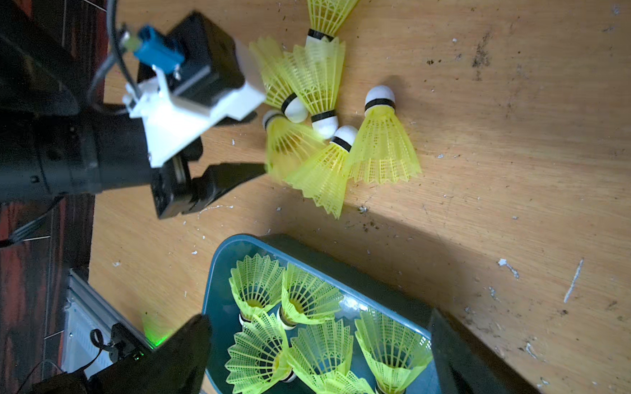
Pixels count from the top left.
In camera coordinates, the dark teal plastic storage box near (212,292) has a depth of 10.1 inches.
Going straight from point (548,155) to the bunched neon yellow plastic shuttlecocks near (324,87) covers 7.2 inches.
From the dark teal plastic storage box near (212,292) to point (381,85) it is 10.1 inches.
In camera coordinates, the bunched neon yellow plastic shuttlecocks near (324,87) has a depth of 9.0 inches.
The depth of point (446,127) is 8.0 inches.
